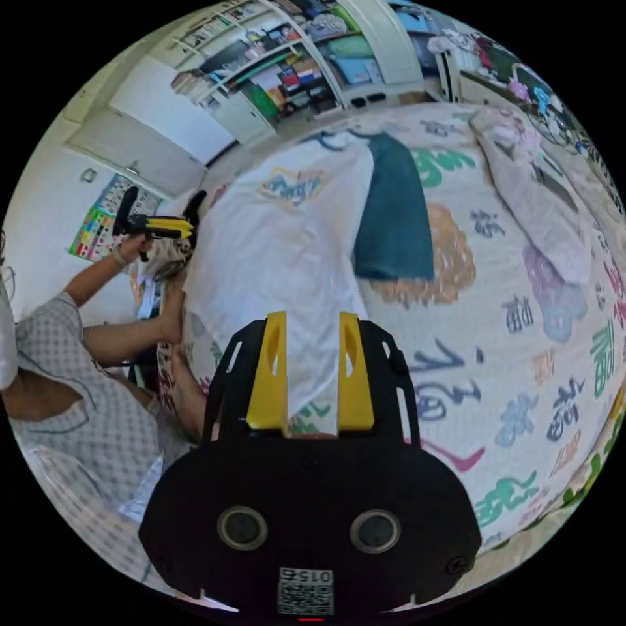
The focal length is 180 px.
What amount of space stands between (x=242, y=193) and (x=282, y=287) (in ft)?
1.30

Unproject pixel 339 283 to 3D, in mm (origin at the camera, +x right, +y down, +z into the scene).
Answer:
(44, -52, 286)

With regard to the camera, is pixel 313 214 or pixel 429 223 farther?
pixel 313 214

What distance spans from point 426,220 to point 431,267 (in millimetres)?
85

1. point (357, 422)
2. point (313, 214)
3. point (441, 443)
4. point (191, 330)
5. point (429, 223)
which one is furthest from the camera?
point (191, 330)

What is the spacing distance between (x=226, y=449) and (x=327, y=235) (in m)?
0.33

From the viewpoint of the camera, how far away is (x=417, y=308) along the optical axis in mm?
228

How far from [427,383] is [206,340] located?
1.550 ft

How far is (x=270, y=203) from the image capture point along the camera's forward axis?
40.5 cm

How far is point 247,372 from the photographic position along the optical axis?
76mm

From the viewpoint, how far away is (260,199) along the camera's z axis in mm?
427

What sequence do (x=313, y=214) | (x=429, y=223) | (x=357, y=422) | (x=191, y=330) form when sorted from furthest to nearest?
(x=191, y=330), (x=313, y=214), (x=429, y=223), (x=357, y=422)

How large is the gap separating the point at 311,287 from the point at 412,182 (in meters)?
0.28

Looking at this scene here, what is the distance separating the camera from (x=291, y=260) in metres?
0.34

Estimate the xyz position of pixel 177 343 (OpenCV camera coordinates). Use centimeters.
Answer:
(-44.3, 8.7, 51.0)

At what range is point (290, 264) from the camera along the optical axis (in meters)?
0.34

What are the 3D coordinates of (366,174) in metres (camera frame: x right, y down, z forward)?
(0.110, -0.285, 0.294)

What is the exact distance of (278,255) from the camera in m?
0.35

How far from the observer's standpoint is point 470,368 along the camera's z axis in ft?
0.60

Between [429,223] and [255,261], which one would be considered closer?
[429,223]

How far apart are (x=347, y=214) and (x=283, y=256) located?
0.14m

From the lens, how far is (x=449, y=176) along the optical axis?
23.0cm

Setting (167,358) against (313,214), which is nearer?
(313,214)
